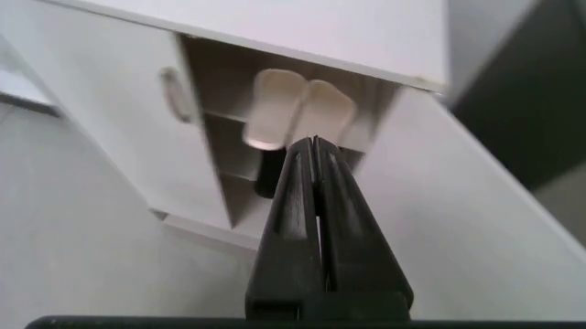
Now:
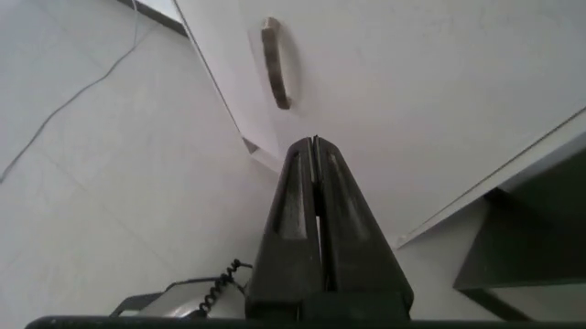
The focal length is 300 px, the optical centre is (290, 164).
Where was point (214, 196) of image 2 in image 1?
[133, 275]
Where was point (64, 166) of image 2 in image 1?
out of view
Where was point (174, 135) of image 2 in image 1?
[68, 224]
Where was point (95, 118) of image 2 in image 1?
out of view
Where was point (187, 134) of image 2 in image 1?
[84, 219]
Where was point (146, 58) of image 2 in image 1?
[9, 147]
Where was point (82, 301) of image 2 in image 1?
out of view
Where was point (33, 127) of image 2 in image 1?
out of view
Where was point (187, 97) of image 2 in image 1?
[74, 179]
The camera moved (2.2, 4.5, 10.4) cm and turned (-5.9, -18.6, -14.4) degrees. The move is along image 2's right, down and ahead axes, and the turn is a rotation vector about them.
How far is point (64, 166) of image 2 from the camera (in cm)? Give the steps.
Match in image 1: out of view, so can't triangulate
Estimated depth ~ 113.3 cm
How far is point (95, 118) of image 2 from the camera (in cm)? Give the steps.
Match in image 1: out of view, so can't triangulate
Estimated depth ~ 119.7 cm
